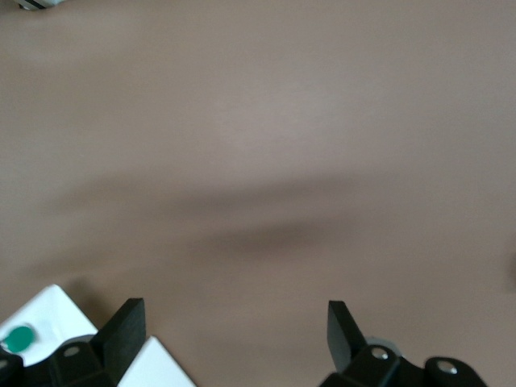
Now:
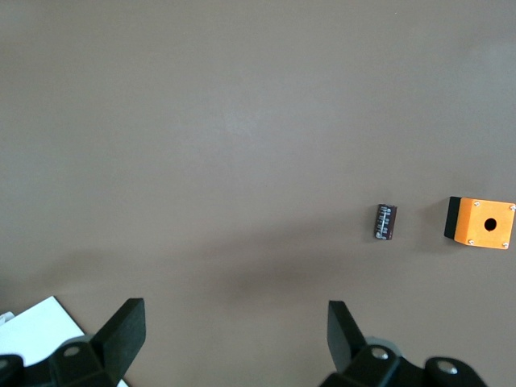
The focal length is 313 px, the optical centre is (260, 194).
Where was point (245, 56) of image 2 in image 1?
[383, 73]
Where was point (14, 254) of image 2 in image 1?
[115, 291]
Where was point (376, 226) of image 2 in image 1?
out of view
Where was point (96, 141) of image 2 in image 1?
[204, 171]
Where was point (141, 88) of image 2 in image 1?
[258, 111]
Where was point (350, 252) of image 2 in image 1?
[492, 300]
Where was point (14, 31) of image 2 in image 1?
[115, 48]
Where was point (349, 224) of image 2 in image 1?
[494, 269]
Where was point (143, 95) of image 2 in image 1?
[259, 119]
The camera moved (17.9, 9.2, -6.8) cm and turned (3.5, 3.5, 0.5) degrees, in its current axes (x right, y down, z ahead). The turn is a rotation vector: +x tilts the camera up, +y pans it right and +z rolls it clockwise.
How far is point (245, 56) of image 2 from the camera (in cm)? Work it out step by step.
In image 1: (383, 73)
Lens distortion: small
Corrected for the turn = (383, 73) rotated by (-3.5, -3.5, -0.5) degrees = (358, 96)
Shift in x = 358 − 245 = 113 px
Pixels from centre = 358 − 260 = 98 px
Depth = (focal length × move right − pixels from centre × move ahead) ÷ shift = (313 × 17.9 − 98 × (-6.8)) ÷ 113 = (5602.7 − (-666.4)) ÷ 113 = 6269.1 ÷ 113 = 55.5 cm
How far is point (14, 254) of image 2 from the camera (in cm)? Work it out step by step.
In image 1: (115, 291)
Lens distortion: small
Corrected for the turn = (115, 291) rotated by (-3.5, -3.5, -0.5) degrees = (89, 317)
Shift in x = 89 − 14 = 75 px
Pixels from centre = 89 − 260 = -171 px
Depth = (focal length × move right − pixels from centre × move ahead) ÷ shift = (313 × 17.9 − (-171) × (-6.8)) ÷ 75 = (5602.7 − 1162.8) ÷ 75 = 4439.9 ÷ 75 = 59.2 cm
